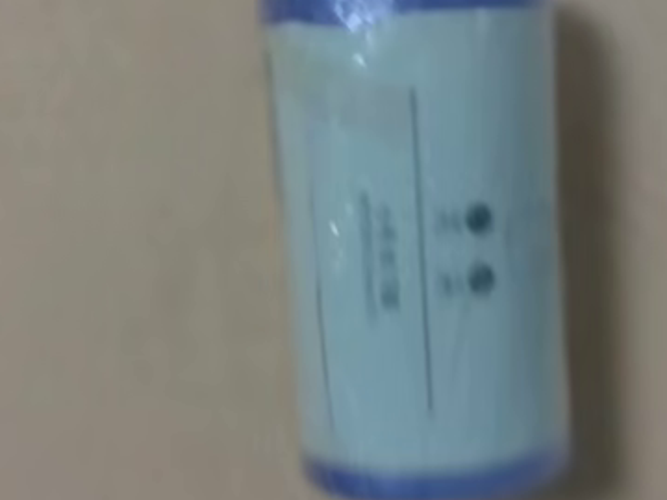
In terms of distance to the camera, between point (662, 245) and point (508, 128) the larger belongs to point (662, 245).
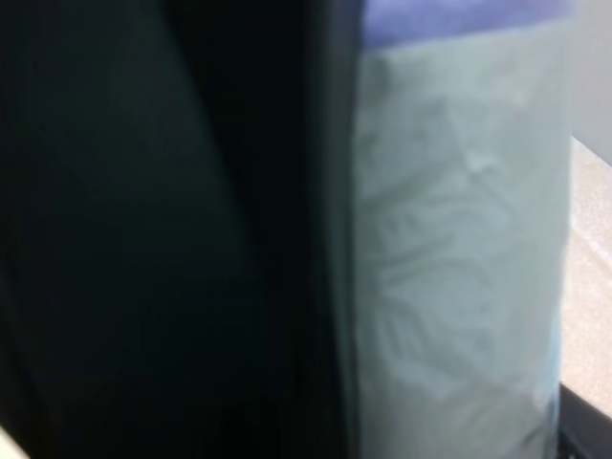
In terms of distance to the camera, between point (589, 163) and point (588, 341) the larger belongs to point (589, 163).
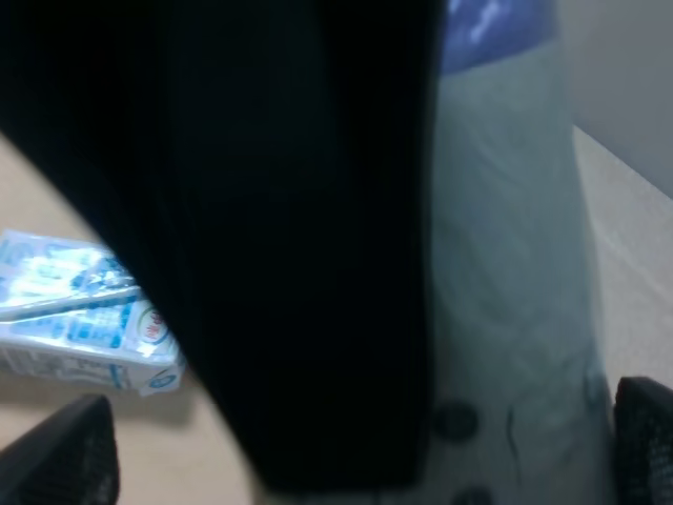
In terms of distance to the camera, between point (646, 155) and point (198, 407) the larger belongs to point (646, 155).
